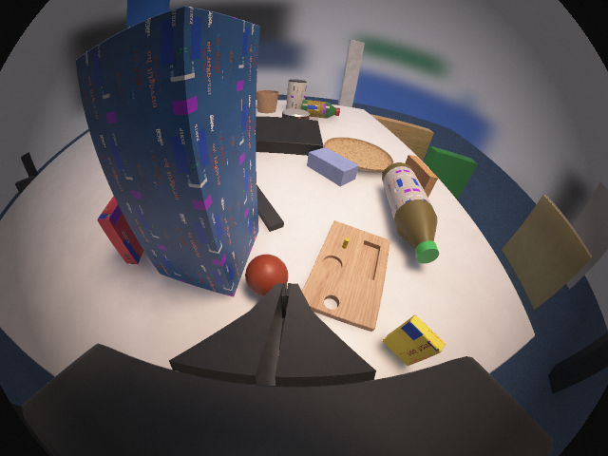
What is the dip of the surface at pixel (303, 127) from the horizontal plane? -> 0°
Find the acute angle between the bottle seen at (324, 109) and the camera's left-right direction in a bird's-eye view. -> 2°
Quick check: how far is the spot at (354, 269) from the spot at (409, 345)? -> 10.7 centimeters
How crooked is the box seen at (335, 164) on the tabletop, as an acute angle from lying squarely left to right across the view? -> 47°
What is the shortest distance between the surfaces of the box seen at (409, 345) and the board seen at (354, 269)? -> 1.5 centimeters
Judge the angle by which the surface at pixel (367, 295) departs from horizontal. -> 0°
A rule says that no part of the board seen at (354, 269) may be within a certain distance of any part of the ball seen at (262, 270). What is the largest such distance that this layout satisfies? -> 1.7 centimeters
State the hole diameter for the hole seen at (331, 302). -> 1.6 centimeters
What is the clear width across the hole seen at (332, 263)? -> 2.3 centimeters
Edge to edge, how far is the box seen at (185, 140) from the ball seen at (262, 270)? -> 1.0 centimeters
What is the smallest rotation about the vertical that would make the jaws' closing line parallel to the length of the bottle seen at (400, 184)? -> 82°
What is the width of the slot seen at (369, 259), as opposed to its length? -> 2.3 centimeters
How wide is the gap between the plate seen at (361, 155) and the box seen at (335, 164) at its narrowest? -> 0.6 centimeters
